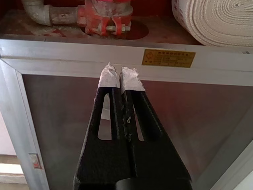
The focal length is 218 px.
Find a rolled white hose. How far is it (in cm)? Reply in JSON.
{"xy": [246, 4], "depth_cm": 36.6}
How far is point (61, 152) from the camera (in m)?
0.616
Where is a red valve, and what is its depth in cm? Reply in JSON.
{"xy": [112, 11], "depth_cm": 38.9}
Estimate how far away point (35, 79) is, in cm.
44.0
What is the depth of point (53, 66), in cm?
41.4
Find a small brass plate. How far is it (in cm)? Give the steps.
Pixel: (168, 57)
Endpoints: (143, 56), (193, 60)
Size in the image = √((193 − 143)² + (60 − 56)²) = 50 px
Real size ≈ 9.0 cm
Depth = focal length × real size / size in the image = 218 × 9.0 / 50 = 39.2 cm
